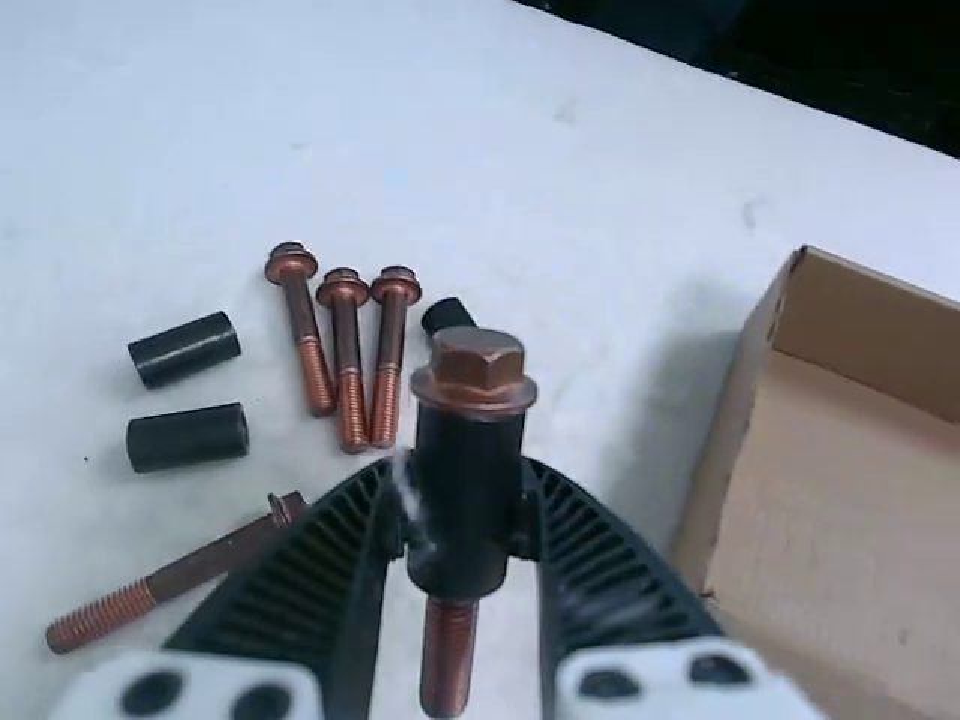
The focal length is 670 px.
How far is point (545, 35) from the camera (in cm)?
42.5
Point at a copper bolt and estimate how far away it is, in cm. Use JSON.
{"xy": [117, 608], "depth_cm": 19.3}
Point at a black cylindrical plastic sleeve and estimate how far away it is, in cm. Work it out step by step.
Position in the image: (207, 434)
Opposite edges: (182, 412), (191, 463)
Span in pixels = √((191 − 182)² + (463 − 412)²) = 52 px
Real span ≈ 1.7 cm
Depth = focal length × real span / span in pixels = 670 × 1.7 / 52 = 21.9 cm
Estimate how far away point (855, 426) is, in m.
0.273
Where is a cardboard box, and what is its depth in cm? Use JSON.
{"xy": [818, 540], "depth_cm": 24.2}
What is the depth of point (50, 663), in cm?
19.1
